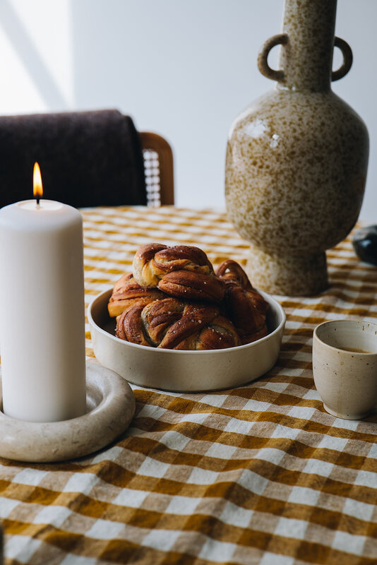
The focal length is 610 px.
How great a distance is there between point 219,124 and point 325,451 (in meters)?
2.57

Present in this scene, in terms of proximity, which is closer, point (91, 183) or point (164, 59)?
point (91, 183)

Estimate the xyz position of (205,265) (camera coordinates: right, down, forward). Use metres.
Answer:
(0.02, -0.02, 0.71)

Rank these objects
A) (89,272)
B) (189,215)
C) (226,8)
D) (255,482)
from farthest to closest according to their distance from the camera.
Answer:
1. (226,8)
2. (189,215)
3. (89,272)
4. (255,482)

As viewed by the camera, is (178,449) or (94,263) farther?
(94,263)

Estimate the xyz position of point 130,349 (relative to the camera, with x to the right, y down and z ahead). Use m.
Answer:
(-0.06, 0.07, 0.66)

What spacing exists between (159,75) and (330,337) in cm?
256

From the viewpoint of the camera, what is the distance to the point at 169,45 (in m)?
2.88

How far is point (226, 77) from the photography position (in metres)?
2.87

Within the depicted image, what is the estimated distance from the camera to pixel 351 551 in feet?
1.48

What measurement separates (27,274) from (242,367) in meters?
0.28

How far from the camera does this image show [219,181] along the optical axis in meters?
3.07

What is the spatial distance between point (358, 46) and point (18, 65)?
1644 millimetres

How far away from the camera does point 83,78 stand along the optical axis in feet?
10.1

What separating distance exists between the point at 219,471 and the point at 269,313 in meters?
0.29

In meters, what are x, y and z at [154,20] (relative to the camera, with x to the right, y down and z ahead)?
(-0.16, -1.23, 2.87)

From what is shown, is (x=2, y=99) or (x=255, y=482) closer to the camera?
(x=255, y=482)

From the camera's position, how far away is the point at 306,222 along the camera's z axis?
917 mm

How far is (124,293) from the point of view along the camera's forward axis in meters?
0.71

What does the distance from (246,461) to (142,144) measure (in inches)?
45.8

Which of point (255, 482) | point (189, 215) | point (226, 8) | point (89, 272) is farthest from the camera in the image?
point (226, 8)

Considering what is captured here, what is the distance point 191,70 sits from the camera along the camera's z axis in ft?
9.51

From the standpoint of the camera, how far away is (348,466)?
0.56 m
